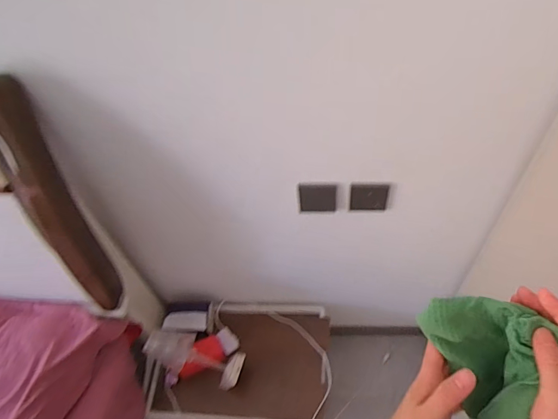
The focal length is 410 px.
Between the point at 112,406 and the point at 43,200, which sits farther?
the point at 112,406

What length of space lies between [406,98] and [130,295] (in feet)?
2.90

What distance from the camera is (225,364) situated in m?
1.22

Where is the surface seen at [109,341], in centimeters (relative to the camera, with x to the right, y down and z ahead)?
(-43.4, 34.3, 109.1)

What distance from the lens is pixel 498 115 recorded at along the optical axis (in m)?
0.99

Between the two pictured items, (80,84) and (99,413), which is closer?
(80,84)

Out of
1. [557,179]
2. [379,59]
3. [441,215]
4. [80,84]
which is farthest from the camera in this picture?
[441,215]

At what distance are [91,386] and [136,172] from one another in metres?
0.55

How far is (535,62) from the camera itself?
2.975 ft

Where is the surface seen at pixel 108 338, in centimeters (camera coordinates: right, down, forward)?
(-43.9, 33.5, 109.2)

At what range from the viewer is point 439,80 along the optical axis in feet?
3.33

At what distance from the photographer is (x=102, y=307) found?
3.538 ft

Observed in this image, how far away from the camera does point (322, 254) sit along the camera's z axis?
4.310 feet

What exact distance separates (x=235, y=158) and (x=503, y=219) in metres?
0.71

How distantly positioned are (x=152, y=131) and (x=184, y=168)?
0.555 ft

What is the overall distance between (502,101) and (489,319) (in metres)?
0.78

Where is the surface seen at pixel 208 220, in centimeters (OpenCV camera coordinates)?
(-21.4, 3.8, 130.1)

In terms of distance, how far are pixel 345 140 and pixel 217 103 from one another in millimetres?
350

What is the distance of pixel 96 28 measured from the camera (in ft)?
2.77

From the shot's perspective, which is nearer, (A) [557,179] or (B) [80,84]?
(A) [557,179]

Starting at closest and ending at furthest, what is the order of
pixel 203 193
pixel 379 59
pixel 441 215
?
pixel 379 59
pixel 441 215
pixel 203 193

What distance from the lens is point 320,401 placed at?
3.800 ft

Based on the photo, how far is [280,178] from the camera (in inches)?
48.57
